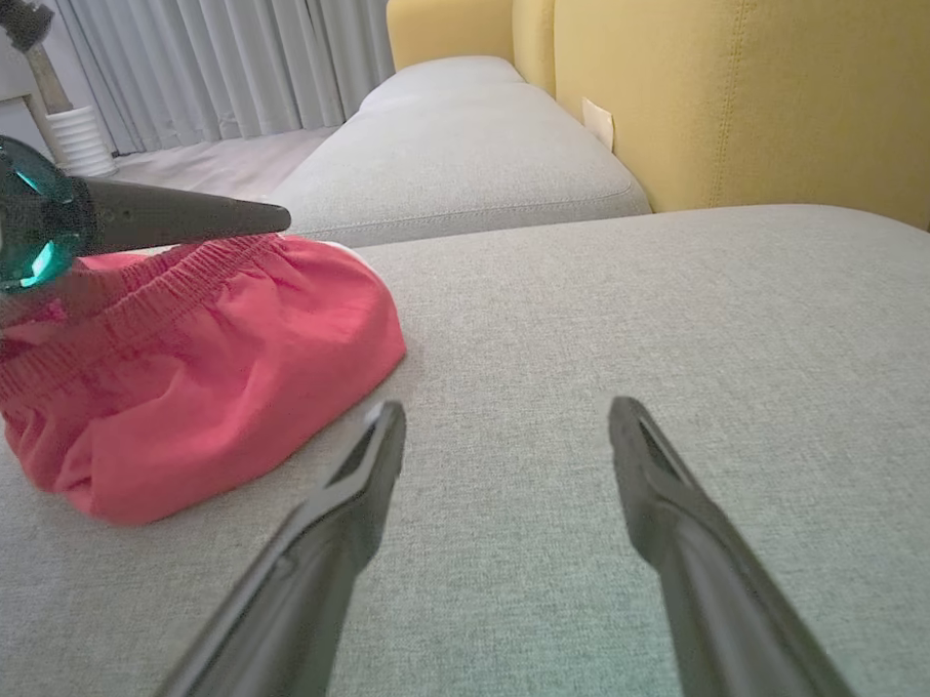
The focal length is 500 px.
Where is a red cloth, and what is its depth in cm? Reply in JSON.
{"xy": [199, 351], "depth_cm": 19.6}
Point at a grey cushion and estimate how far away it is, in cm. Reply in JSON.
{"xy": [478, 161], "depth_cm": 69.6}
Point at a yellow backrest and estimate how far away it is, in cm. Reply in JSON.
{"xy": [782, 79], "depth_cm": 49.3}
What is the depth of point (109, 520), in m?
0.188
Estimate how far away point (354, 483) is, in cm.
8.6
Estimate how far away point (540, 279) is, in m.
0.335
